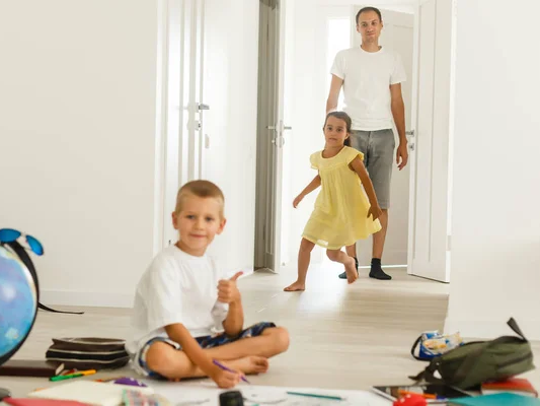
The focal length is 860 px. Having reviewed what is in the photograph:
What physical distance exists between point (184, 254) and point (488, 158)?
5.37ft

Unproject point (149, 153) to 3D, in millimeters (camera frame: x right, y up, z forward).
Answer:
(-613, 250, 4348)

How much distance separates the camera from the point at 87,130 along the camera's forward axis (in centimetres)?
438

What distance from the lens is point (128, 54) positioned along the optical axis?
14.3 feet

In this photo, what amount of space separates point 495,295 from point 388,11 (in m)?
4.74

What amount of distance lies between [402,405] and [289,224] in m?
6.05

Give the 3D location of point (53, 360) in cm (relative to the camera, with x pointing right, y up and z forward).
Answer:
(-70, -51, 274)

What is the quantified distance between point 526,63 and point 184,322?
1.93 metres

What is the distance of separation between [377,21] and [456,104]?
2.66m

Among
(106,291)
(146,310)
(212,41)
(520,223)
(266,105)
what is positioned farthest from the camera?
(266,105)

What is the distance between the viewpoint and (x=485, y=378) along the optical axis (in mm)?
2471

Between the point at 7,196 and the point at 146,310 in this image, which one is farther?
the point at 7,196

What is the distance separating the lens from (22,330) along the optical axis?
2.22m

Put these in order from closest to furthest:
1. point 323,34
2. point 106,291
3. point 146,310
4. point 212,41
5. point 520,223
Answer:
point 146,310
point 520,223
point 106,291
point 212,41
point 323,34

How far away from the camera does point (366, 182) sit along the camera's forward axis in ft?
17.5

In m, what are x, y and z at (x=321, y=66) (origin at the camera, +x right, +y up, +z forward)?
(0.50, 1.33, 8.37)

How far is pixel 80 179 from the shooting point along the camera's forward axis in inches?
173

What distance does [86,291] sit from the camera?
4387 mm

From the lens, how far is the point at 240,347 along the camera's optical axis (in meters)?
2.72

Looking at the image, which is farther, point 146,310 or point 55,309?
point 55,309

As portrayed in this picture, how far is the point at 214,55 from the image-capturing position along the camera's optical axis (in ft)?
18.1

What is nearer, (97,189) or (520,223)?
(520,223)

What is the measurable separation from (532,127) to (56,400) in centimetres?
238
